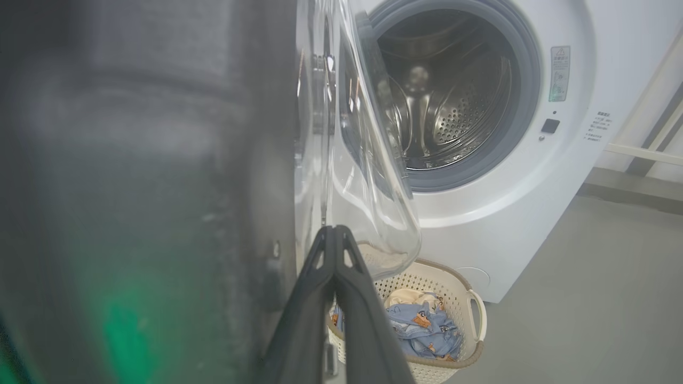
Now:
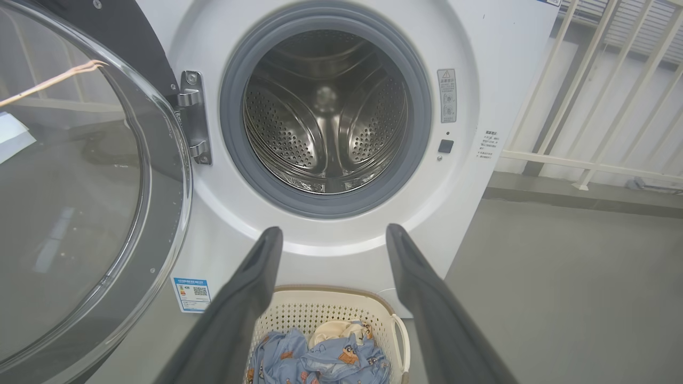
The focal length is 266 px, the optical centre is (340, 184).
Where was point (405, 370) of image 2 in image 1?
[480, 339]
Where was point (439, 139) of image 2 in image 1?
[544, 118]
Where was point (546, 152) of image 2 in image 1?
[660, 149]
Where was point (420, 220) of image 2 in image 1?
[510, 201]
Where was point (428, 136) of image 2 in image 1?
[532, 114]
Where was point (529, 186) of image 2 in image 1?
[633, 187]
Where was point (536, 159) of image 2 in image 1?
[646, 155]
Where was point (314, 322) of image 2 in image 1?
[389, 288]
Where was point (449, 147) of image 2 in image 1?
[554, 127]
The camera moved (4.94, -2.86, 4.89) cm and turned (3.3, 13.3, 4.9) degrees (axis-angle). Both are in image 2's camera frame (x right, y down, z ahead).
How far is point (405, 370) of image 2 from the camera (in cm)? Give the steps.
Match in image 1: (480, 339)
Lens distortion: small
With the camera's turn undone = (480, 339) rotated by (-3.3, -13.3, -4.9) degrees = (424, 335)
Shift in y = 335 - 370 = -35 px
Pixels from centre = 335 - 184 = 151 px
Depth = (focal length * move down - pixels from centre * move ahead) / shift = (266 * (-2.86) - 151 * 4.89) / (-35) = (-760.76 - 738.39) / (-35) = -1499.15 / (-35) = 42.8 cm
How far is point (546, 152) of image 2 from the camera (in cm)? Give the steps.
Match in image 1: (660, 149)
Lens distortion: too large to triangulate
Estimated depth: about 130.4 cm
